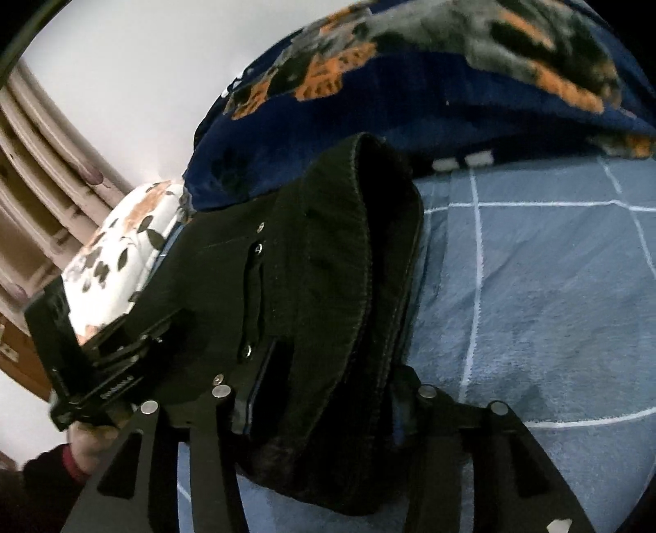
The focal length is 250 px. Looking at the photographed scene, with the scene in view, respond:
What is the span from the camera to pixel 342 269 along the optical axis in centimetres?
9.5

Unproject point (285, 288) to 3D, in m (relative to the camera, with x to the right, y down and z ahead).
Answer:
(-0.022, 0.005, 0.130)

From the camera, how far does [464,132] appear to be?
0.128m

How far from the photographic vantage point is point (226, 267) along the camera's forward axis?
0.598 feet

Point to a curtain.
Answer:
(49,172)

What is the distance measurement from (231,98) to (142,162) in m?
0.590

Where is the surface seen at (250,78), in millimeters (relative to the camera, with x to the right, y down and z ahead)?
(-106, -278, 258)

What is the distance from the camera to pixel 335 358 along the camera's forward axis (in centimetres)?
7.8

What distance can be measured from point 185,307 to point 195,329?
1.22 inches

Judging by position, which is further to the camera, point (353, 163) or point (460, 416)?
point (353, 163)

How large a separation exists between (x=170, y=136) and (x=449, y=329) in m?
0.692

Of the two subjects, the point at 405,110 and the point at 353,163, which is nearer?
the point at 353,163

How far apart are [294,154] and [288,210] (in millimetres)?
87

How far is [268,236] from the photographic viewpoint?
0.152m

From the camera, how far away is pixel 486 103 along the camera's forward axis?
10.4cm

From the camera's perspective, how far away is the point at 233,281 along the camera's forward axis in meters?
0.170

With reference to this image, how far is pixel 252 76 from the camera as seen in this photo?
0.260 m

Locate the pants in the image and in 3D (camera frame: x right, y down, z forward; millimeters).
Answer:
(328, 267), at (1, -5, 100)

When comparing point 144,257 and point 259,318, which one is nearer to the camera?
point 259,318
